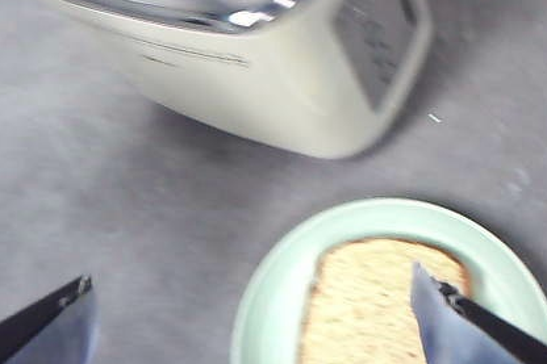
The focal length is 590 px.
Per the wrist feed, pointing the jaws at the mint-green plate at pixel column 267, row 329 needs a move down.
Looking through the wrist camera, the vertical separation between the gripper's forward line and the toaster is four centimetres up.
